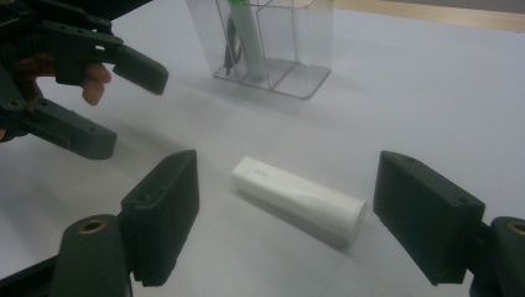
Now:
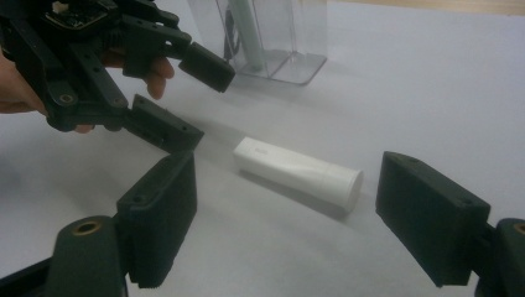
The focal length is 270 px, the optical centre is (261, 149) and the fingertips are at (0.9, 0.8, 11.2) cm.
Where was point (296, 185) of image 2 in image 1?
[297, 211]
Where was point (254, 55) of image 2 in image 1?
[255, 64]
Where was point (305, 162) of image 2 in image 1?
[307, 188]
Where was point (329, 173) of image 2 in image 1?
[333, 202]
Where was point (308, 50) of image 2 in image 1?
[312, 60]
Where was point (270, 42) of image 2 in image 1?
[272, 51]
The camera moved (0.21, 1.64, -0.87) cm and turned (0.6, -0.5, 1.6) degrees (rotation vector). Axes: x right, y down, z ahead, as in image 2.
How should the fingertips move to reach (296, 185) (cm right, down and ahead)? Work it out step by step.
In image 1: (297, 211)
Lens distortion: small
Without the rotation = (297, 211) rotated by (-0.6, 0.5, -1.6) degrees = (301, 213)
Shift in y = 213 − 185 = 28 px
Pixels from centre = 213 − 149 = 64 px
Depth = (focal length × move down − pixels from centre × move ahead) ÷ shift = (270 × 1.64 − 64 × (-0.87)) ÷ 28 = (442.8 − (-55.68)) ÷ 28 = 498.48 ÷ 28 = 17.8 cm
Right of the camera = (x − centre x) × depth ÷ focal length = (296 − 261) × 17.8 ÷ 270 = 2.3 cm
Down from the camera = (y − centre y) × depth ÷ focal length = (185 − 149) × 17.8 ÷ 270 = 2.4 cm
Offset = (right, down, depth) − fingertips = (2.3, 2.4, 17.8) − (0.9, 0.8, 11.2) = (1.4, 1.6, 6.6) cm
Would closing now pinch that exact spot? no
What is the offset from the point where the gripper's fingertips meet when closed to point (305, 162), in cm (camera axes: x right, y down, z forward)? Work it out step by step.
In image 1: (307, 188)
Lens distortion: small
Without the rotation = (307, 188) rotated by (-0.6, 0.5, -1.6) degrees = (311, 190)
Shift in y = 190 − 162 = 28 px
Pixels from centre = 190 − 149 = 41 px
Depth = (focal length × move down − pixels from centre × move ahead) ÷ shift = (270 × 1.64 − 41 × (-0.87)) ÷ 28 = (442.8 − (-35.67)) ÷ 28 = 478.47 ÷ 28 = 17.1 cm
Right of the camera = (x − centre x) × depth ÷ focal length = (305 − 261) × 17.1 ÷ 270 = 2.8 cm
Down from the camera = (y − centre y) × depth ÷ focal length = (162 − 149) × 17.1 ÷ 270 = 0.8 cm
Offset = (right, down, depth) − fingertips = (2.8, 0.8, 17.1) − (0.9, 0.8, 11.2) = (1.9, 0.0, 5.9) cm
Would closing now pinch that exact spot? no
